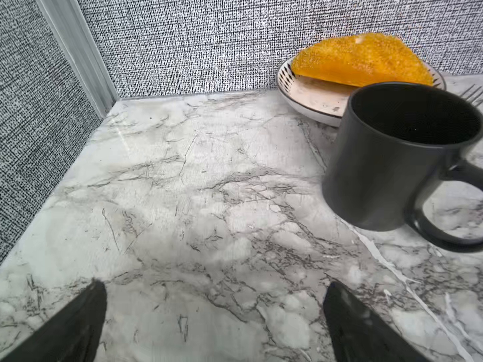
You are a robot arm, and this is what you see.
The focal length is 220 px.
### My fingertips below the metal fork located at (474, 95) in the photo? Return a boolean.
true

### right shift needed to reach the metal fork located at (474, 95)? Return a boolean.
true

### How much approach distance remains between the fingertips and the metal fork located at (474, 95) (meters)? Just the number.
0.249

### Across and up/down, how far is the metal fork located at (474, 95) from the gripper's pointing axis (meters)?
right 0.359, up 0.033

